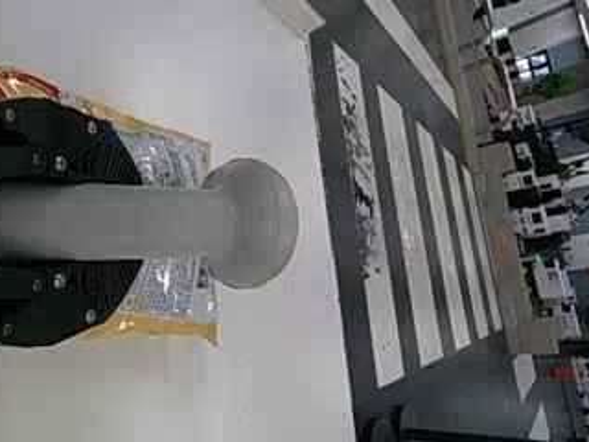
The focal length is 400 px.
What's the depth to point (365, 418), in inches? Point (365, 418) sits about 82.8 in away.
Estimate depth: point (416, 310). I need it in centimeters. Its depth is about 304.5 cm.
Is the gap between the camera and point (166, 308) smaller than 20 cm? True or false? false
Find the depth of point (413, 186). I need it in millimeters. Depth: 3587 mm.
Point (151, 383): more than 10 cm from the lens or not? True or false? true
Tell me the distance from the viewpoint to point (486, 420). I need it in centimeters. 401.1 cm or so.
